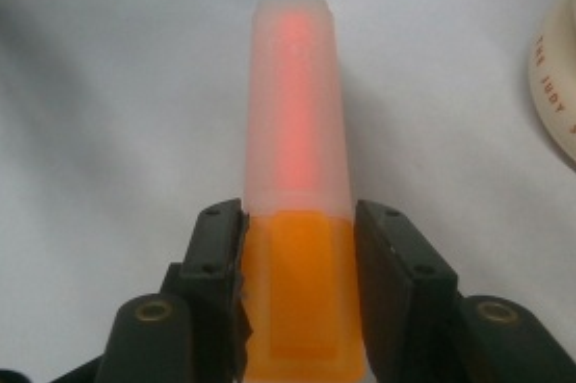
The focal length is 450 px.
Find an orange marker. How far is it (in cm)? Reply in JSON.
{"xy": [298, 259], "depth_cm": 8.1}
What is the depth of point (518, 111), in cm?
17.3
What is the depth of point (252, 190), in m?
0.093
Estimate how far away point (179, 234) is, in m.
0.174
